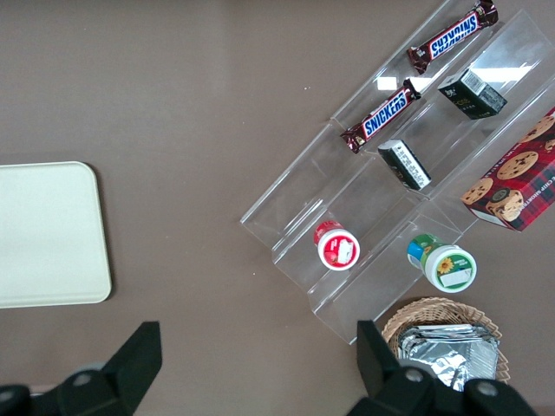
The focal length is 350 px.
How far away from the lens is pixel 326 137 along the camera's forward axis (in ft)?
1.92

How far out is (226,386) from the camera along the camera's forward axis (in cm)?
66.7

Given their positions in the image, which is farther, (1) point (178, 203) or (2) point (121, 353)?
(1) point (178, 203)

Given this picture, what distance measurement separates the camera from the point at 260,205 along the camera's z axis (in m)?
0.61

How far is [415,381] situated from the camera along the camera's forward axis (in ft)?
0.32

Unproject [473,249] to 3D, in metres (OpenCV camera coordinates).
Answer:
(0.337, 0.078, 0.613)

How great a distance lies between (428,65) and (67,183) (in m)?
0.63

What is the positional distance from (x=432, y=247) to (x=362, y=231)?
20.1cm

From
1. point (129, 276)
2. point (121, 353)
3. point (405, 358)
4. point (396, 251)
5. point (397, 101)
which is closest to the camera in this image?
point (121, 353)

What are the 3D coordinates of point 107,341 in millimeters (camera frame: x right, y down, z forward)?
(-334, 259, 660)

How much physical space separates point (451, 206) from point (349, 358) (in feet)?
1.11

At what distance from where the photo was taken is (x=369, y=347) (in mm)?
118

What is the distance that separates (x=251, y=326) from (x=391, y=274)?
0.28m

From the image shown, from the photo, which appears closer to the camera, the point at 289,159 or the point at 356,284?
the point at 356,284

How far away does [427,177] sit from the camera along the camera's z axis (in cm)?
44.4

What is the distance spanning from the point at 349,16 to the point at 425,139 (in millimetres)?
236

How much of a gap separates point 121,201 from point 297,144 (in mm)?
326

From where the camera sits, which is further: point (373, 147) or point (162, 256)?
point (162, 256)

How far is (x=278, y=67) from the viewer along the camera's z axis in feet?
1.87

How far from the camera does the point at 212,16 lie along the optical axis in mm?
561

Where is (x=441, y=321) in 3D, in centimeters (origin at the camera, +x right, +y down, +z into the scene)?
(27.9, 20.5, 60.7)

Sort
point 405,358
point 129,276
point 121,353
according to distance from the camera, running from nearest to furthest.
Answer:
1. point 121,353
2. point 405,358
3. point 129,276

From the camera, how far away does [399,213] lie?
59.9 cm
